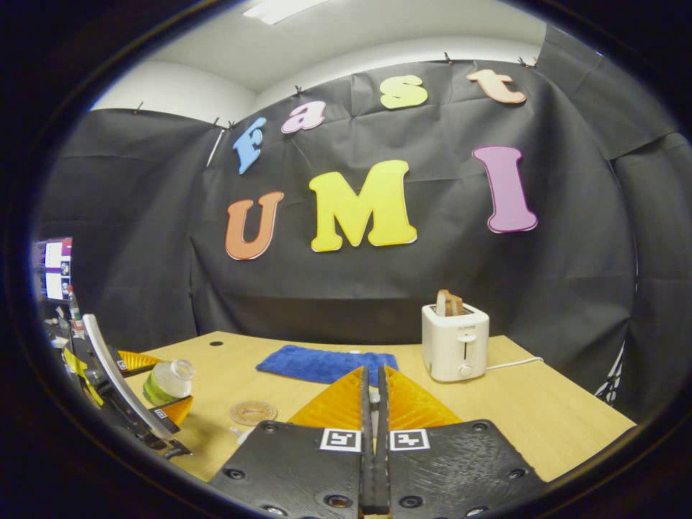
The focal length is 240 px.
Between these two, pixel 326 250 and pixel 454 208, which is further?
pixel 326 250

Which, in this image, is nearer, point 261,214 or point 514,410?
point 514,410

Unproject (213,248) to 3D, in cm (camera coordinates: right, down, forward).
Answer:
(-63.3, -7.5, 101.1)

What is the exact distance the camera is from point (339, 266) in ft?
2.525

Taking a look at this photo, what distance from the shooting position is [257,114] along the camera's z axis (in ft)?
3.493

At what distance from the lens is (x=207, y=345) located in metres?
0.768

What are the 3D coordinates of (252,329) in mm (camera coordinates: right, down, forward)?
(-411, 328, 932)

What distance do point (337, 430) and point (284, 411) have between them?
401 mm

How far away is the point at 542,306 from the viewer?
1.671ft

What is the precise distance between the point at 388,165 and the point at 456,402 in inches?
30.07

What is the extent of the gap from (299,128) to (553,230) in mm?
1072

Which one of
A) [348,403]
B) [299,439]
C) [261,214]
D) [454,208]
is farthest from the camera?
[261,214]

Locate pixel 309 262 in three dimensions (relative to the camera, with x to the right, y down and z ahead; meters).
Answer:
(-0.125, 0.007, 0.814)

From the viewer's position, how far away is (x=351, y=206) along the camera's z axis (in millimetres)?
764

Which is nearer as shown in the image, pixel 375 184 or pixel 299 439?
pixel 299 439

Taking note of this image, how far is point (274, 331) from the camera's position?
88.6cm

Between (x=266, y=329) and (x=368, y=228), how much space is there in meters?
0.609

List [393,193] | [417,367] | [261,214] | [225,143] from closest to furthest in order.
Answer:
[417,367]
[393,193]
[261,214]
[225,143]

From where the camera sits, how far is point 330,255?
0.786 metres

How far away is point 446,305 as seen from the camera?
49.6 cm

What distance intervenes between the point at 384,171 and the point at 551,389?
80.8 centimetres

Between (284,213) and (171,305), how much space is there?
781 millimetres

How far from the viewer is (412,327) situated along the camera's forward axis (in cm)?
69.0
